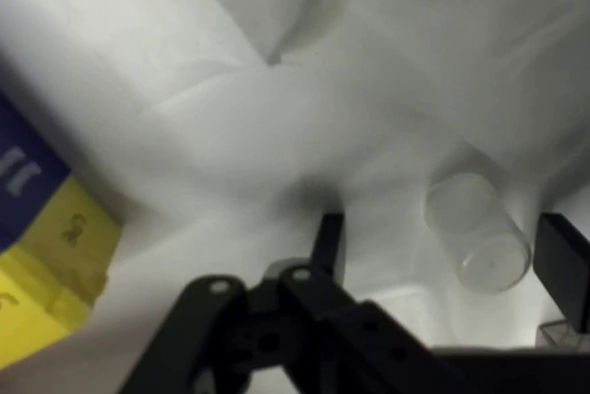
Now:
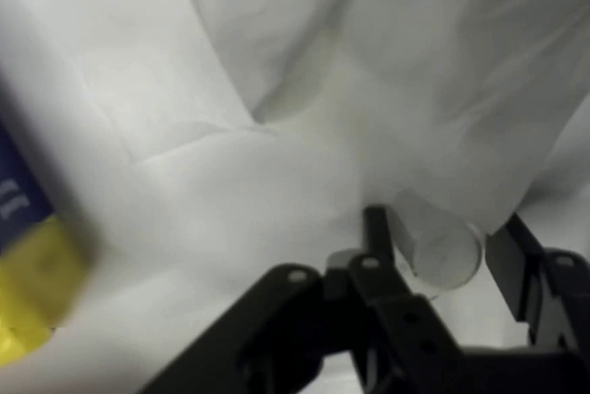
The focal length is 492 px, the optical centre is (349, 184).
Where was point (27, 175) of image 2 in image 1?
[33, 137]
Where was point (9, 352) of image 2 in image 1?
[51, 332]
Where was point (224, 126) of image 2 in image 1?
[237, 62]
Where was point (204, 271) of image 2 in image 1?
[237, 217]
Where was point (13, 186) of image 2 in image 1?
[19, 155]
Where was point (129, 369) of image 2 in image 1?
hidden
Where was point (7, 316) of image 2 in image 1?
[40, 299]
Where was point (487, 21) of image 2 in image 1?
out of view
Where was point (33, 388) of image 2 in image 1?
[89, 335]
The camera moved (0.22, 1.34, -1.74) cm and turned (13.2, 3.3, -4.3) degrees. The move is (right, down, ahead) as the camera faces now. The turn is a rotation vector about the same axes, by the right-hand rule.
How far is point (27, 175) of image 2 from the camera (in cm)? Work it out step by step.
Match in image 1: (33, 137)
Lens distortion: small
Without the rotation = (33, 137) rotated by (-13.2, -3.3, 4.3) degrees = (-8, 225)
Shift in y = 225 - 175 = 50 px
Pixels from centre = 225 - 184 = 41 px
Depth = (focal length × move down - pixels from centre × move ahead) / shift = (492 × 1.34 - 41 × (-1.74)) / 50 = (659.28 - (-71.34)) / 50 = 730.62 / 50 = 14.6 cm
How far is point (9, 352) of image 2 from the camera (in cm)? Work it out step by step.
Match in image 1: (51, 332)
Lens distortion: small
Without the rotation = (51, 332) rotated by (-13.2, -3.3, 4.3) degrees = (-39, 448)
Shift in y = 448 - 352 = 96 px
Pixels from centre = 448 - 184 = 264 px
Depth = (focal length × move down - pixels from centre × move ahead) / shift = (492 × 1.34 - 264 × (-1.74)) / 96 = (659.28 - (-459.36)) / 96 = 1118.64 / 96 = 11.7 cm
